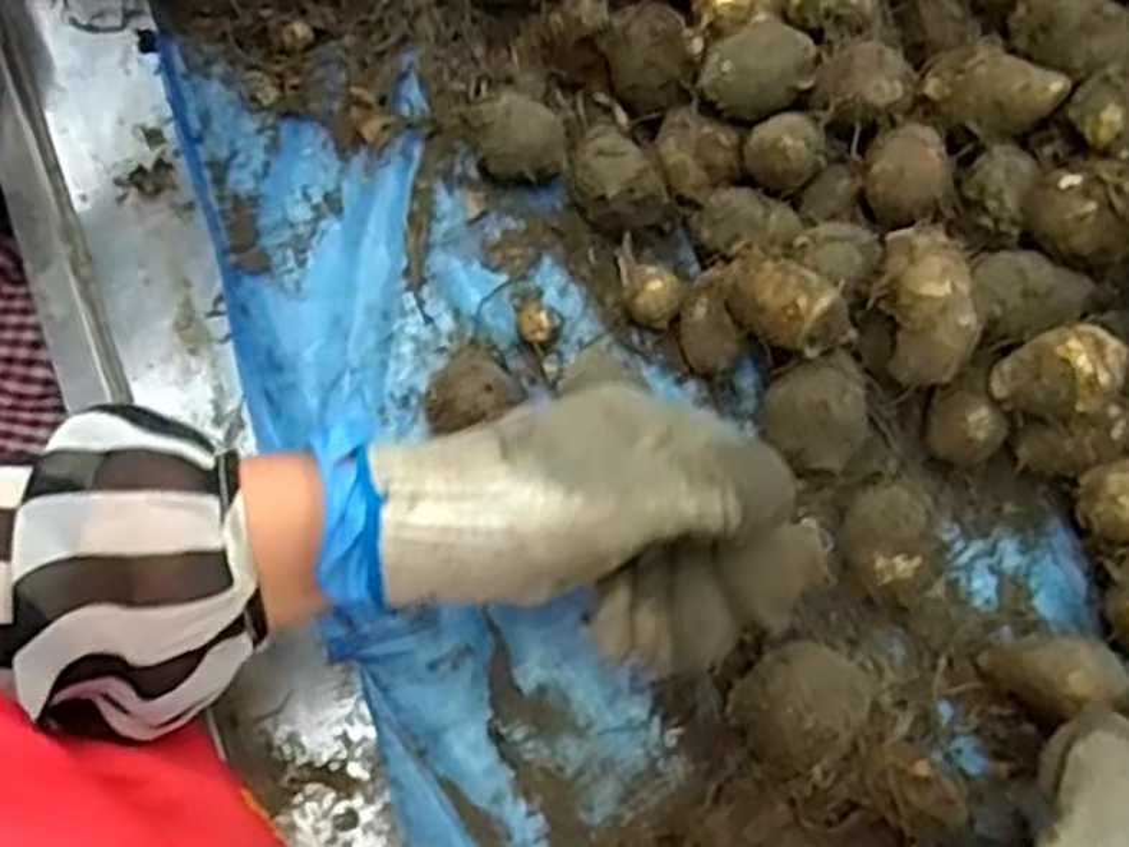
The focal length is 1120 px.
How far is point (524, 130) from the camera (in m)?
0.509
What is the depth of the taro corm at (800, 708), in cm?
43.3
